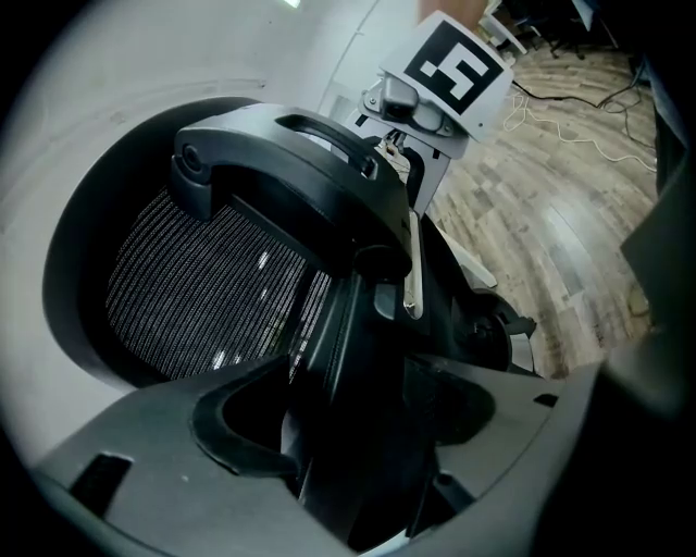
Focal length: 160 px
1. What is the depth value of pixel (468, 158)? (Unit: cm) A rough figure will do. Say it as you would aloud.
One hundred seventy-three centimetres
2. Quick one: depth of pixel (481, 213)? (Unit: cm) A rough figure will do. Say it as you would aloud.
One hundred thirty-six centimetres
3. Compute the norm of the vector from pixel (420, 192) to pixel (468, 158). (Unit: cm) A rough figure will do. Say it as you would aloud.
Two hundred seventy-eight centimetres
